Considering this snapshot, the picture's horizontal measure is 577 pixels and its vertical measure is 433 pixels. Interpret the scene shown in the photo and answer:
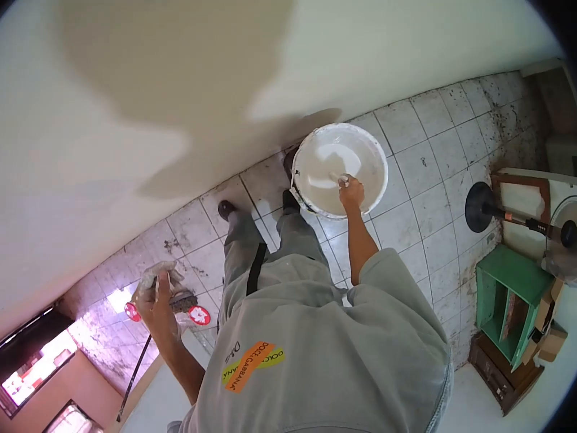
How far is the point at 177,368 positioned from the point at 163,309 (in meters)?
0.107

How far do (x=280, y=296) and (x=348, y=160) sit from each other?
57.0 centimetres

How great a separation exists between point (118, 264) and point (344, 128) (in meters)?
1.966

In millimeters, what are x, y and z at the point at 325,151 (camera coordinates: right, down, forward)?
(133, -227, 749)

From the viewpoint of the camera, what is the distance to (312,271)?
462mm

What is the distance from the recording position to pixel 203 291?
1482mm

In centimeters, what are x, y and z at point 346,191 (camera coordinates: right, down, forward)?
(16.6, -7.1, 61.9)

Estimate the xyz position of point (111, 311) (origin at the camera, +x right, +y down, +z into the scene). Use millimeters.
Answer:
(-1891, 1018, 1640)

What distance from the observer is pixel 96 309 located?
1733 millimetres

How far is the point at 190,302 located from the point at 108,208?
45.52 inches

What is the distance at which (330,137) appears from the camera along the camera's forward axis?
2.126 feet

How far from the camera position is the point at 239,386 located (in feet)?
0.618

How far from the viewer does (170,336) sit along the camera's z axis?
0.774 feet

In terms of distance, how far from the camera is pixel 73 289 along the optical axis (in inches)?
63.77

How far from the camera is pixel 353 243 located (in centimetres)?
48.4

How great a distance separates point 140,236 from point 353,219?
5.233ft

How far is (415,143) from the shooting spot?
1.204 meters

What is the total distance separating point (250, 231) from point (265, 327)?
730 mm
